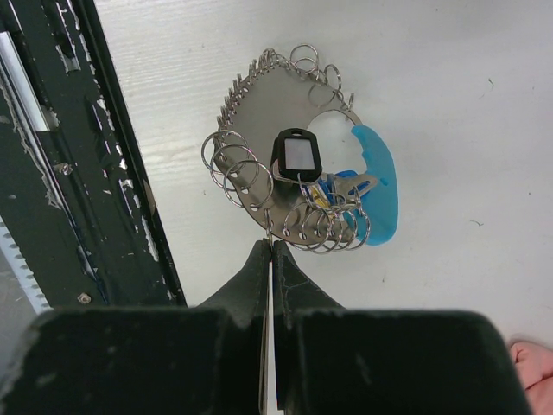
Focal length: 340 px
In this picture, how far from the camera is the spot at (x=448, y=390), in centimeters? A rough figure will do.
3 centimeters.

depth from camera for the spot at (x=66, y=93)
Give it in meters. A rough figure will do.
0.25 meters.

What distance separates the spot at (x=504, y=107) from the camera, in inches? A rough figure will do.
12 inches.

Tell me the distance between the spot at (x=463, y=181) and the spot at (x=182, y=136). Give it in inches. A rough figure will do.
10 inches.

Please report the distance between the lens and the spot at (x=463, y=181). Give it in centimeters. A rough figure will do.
33 centimeters.

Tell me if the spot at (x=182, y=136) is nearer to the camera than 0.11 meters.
No.

